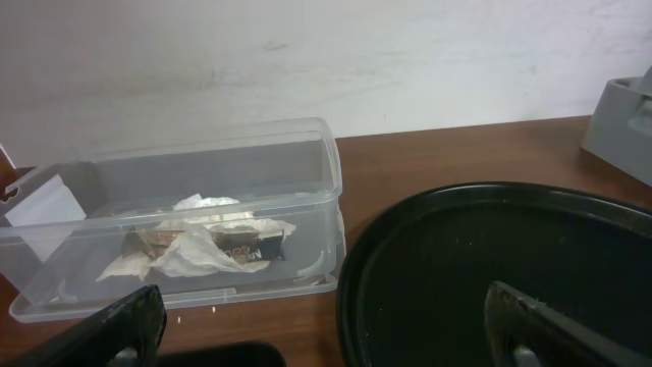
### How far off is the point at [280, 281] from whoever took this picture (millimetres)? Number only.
316

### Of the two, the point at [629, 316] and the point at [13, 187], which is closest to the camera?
point at [629, 316]

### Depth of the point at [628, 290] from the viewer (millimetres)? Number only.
289

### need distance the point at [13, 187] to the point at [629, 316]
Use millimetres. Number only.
560

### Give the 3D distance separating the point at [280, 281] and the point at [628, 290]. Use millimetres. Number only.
311

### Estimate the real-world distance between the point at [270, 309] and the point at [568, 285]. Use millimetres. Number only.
271

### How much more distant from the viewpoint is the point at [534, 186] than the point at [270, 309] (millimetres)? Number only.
102

